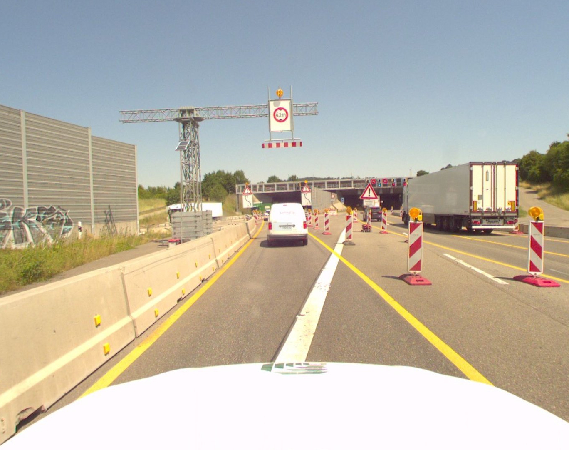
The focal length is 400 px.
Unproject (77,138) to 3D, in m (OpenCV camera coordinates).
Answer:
(-10.38, -4.28, 20.21)

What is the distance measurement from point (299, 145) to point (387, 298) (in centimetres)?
1441

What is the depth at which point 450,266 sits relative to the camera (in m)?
10.5

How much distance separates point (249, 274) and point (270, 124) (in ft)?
39.6

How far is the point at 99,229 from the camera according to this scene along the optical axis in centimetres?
2018

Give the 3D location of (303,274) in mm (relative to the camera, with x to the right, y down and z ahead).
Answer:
(448, 1145, 9514)

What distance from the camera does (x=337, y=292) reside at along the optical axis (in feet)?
24.3

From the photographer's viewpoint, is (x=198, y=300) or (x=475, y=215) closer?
(x=198, y=300)

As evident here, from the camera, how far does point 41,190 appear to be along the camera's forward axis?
18172mm

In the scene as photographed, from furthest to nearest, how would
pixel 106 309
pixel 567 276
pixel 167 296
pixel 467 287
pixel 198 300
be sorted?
pixel 567 276
pixel 467 287
pixel 198 300
pixel 167 296
pixel 106 309

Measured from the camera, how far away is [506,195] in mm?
21095

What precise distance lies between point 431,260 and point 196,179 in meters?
12.7

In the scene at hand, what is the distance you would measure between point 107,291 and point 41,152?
1669 centimetres

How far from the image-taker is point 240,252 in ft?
49.7

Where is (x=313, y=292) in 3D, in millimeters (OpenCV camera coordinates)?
(529, 1213, 7371)

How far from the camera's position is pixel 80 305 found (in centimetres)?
407

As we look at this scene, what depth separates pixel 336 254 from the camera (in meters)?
13.3

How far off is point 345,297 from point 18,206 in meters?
15.9

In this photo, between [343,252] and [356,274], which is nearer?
[356,274]

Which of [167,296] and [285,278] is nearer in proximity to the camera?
[167,296]

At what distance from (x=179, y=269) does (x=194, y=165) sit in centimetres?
1359

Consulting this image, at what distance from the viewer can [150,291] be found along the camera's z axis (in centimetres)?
584

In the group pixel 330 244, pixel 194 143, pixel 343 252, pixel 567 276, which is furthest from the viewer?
pixel 194 143
